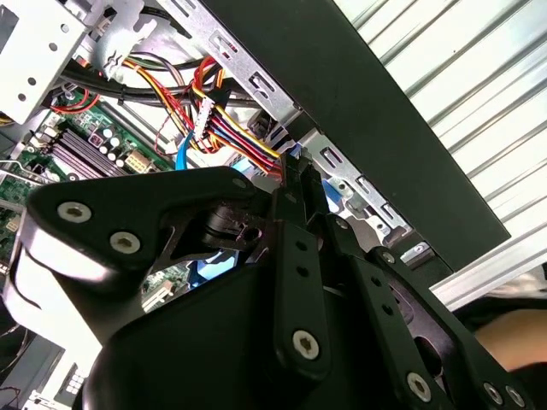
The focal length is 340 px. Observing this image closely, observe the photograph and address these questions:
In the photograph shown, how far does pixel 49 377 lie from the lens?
0.359 metres

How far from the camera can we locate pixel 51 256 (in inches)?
2.61

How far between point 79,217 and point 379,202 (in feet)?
0.470

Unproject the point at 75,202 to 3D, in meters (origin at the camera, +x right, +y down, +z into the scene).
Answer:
(-0.043, 0.000, 0.073)

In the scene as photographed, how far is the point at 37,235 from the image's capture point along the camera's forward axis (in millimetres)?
65

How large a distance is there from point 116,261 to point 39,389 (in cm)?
39.4

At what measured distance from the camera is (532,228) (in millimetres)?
391

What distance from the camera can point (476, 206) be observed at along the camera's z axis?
6.79 inches

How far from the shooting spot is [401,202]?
0.171 metres

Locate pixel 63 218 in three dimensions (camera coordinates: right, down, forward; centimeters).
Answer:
(-4.2, 0.3, 6.8)

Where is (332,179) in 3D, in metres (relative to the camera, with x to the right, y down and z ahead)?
(0.032, -0.013, 0.180)

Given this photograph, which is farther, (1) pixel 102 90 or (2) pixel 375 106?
(1) pixel 102 90

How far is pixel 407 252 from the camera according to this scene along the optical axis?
0.194 m

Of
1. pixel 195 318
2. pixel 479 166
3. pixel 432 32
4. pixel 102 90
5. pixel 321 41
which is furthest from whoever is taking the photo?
pixel 479 166

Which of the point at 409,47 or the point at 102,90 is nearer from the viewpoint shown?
the point at 102,90

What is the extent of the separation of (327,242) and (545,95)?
0.331 m

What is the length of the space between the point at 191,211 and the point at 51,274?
0.128 ft

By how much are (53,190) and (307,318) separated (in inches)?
2.38

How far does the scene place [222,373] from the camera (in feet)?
0.198

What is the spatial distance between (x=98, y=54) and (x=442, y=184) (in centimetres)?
24.1

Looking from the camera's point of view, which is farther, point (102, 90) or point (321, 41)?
point (102, 90)

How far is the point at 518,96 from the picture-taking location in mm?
317

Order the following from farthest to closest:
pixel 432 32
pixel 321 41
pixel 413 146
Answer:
pixel 432 32, pixel 413 146, pixel 321 41
